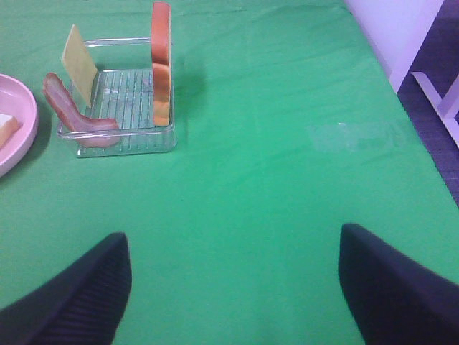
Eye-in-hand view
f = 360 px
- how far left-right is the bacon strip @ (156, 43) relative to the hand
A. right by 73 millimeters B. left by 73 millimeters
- B. left by 73 millimeters
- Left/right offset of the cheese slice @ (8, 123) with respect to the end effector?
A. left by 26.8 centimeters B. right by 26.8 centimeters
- A. left by 26.8 centimeters
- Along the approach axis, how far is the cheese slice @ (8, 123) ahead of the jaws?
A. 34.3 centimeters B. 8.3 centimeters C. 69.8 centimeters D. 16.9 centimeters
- A. 34.3 centimeters
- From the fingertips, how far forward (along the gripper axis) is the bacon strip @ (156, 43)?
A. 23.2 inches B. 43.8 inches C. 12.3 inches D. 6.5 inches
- C. 12.3 inches
